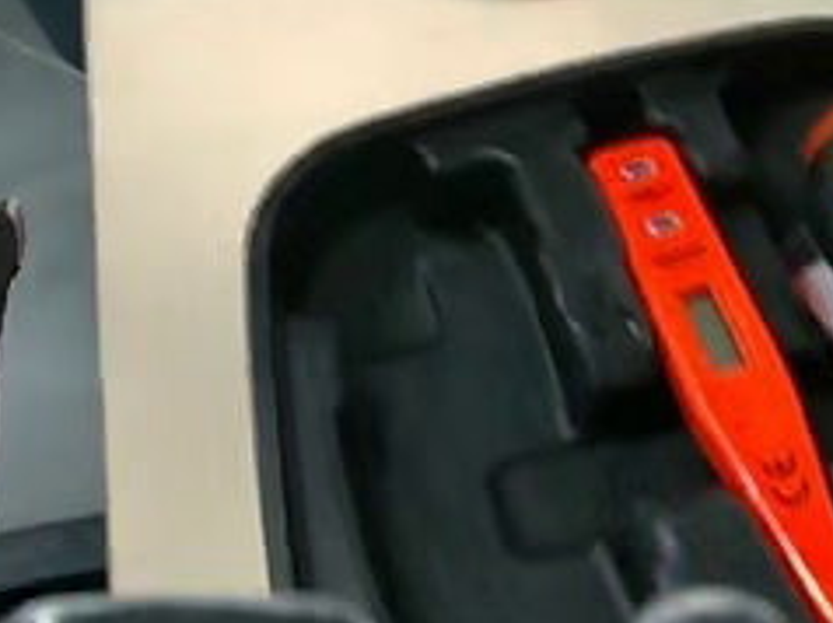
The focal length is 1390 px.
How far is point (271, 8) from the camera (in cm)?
33.2
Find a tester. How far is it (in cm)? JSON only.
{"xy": [722, 351], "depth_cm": 23.4}
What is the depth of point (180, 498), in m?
0.242
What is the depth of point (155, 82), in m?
0.320
